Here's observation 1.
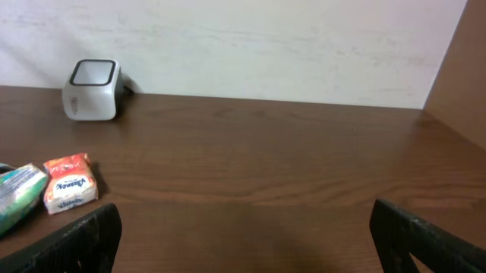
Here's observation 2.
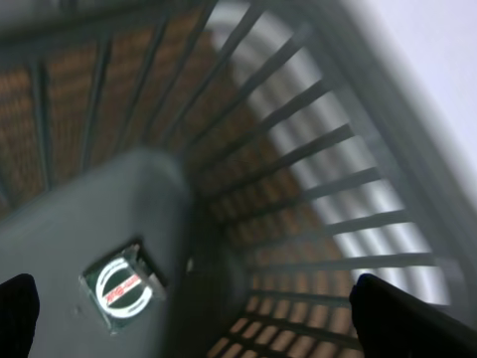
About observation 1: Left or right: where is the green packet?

left

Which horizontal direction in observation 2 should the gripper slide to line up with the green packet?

left

